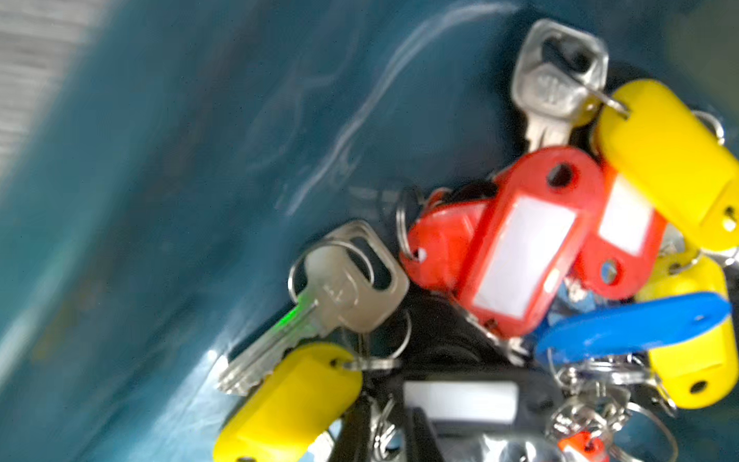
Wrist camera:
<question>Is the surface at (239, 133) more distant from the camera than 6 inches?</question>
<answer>no</answer>
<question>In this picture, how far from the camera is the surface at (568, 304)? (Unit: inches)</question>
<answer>3.3 inches</answer>
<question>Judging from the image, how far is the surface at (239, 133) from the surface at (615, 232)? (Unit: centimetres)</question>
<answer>9.0 centimetres</answer>
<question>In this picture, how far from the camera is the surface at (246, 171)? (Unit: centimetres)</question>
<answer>8.4 centimetres</answer>
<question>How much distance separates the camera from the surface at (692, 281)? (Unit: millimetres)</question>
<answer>82 millimetres</answer>
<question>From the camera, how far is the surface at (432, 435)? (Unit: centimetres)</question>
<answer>8.0 centimetres</answer>
